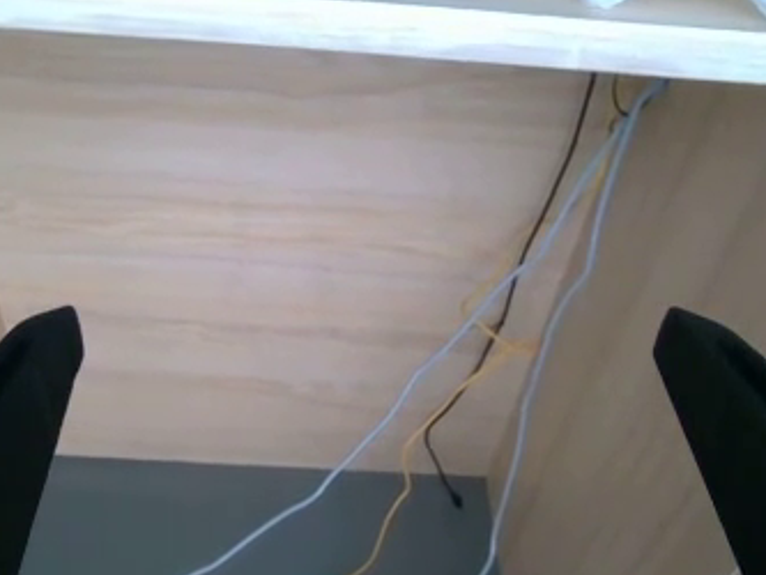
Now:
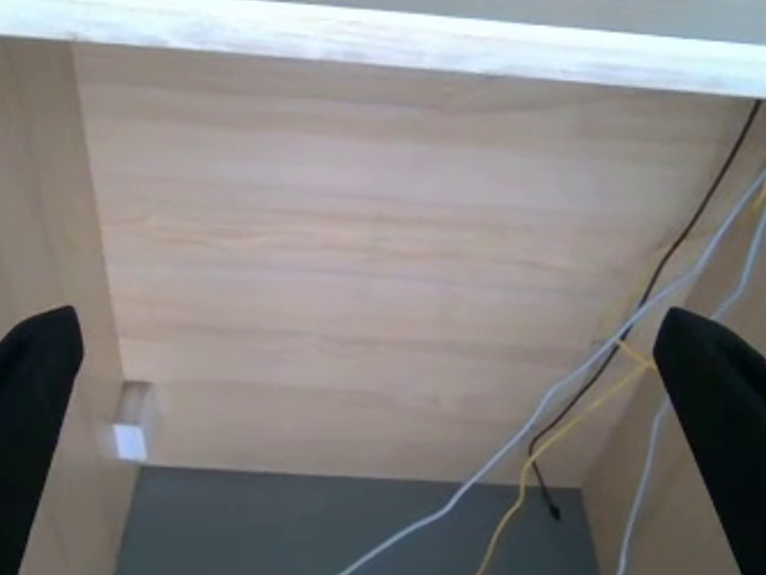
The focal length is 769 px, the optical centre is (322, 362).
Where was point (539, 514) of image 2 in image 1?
[438, 502]
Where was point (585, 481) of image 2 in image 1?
[489, 469]
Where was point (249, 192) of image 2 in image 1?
[109, 177]
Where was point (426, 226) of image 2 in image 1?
[288, 211]
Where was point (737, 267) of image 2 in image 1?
[591, 250]
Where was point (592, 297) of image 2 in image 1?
[464, 283]
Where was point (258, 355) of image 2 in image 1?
[145, 341]
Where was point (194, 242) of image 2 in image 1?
[64, 228]
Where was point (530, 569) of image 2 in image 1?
[426, 557]
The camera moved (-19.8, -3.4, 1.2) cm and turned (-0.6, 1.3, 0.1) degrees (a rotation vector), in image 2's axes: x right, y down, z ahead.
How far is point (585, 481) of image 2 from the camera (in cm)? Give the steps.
Match in image 1: (489, 469)
Lens distortion: small
With the camera's turn undone = (489, 469) rotated by (0.6, -1.3, -0.1) degrees = (471, 460)
Disparity in x = 471 − 585 = -114 px
Pixels from centre = 471 − 322 = 149 px
Depth = (focal length × move right − pixels from centre × move ahead) / disparity = (769 × (-19.8) − 149 × 1.2) / (-114) = (-15226.2 − 178.8) / (-114) = -15405 / (-114) = 135.1 cm
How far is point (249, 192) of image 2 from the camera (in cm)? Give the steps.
Match in image 1: (109, 177)
Lens distortion: small
With the camera's turn undone = (109, 177) rotated by (0.6, -1.3, -0.1) degrees = (89, 168)
Disparity in x = 89 − 249 = -160 px
Pixels from centre = 89 − 322 = -233 px
Depth = (focal length × move right − pixels from centre × move ahead) / disparity = (769 × (-19.8) − (-233) × 1.2) / (-160) = (-15226.2 − (-279.6)) / (-160) = -14946.6 / (-160) = 93.4 cm
